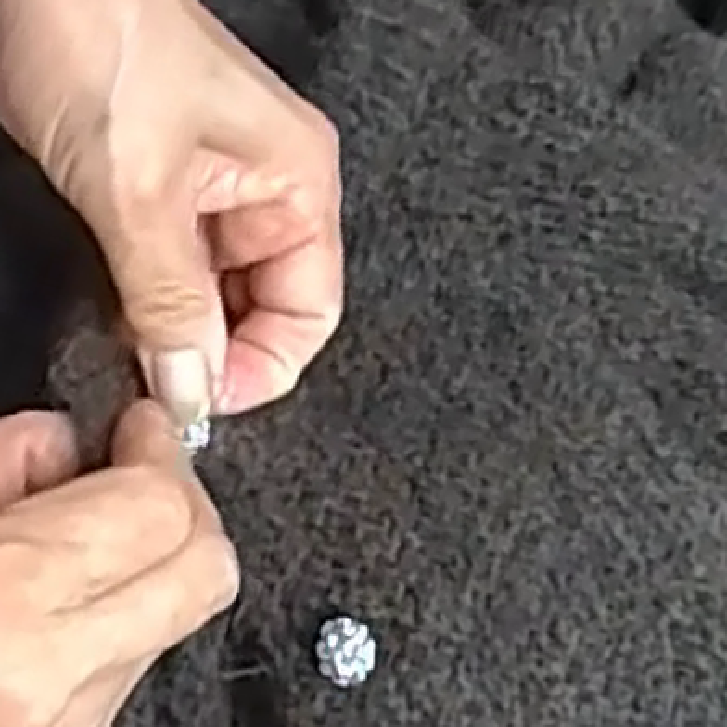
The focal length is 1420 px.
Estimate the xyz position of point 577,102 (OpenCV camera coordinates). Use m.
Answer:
(0.059, -0.071, 0.385)

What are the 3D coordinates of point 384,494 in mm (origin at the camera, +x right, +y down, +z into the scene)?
(5, 31, 334)

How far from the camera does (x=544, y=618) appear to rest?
1.048 feet

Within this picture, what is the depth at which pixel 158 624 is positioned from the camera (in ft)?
0.97

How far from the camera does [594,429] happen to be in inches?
13.71

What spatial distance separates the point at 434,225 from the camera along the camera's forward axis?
0.38 m

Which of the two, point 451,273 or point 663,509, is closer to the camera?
point 663,509

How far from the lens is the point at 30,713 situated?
27.4 centimetres

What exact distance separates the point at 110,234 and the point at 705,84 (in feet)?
0.66

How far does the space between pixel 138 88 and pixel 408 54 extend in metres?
0.11

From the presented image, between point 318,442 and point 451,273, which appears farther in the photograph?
point 451,273

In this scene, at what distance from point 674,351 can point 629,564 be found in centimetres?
6.7

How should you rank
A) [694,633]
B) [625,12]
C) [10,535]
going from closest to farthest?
1. [10,535]
2. [694,633]
3. [625,12]

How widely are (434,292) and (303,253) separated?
0.05 m

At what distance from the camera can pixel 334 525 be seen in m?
0.33

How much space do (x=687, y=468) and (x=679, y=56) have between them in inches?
5.88

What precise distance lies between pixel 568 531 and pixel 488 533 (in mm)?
19

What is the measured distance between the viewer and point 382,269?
1.253 feet

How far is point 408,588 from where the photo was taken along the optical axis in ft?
1.05

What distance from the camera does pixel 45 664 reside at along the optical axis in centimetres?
27.5

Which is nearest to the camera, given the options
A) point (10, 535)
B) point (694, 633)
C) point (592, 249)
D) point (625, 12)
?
point (10, 535)

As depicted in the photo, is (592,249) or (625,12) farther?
(625,12)

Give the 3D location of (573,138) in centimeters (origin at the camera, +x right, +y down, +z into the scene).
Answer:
(5.8, -6.2, 38.6)
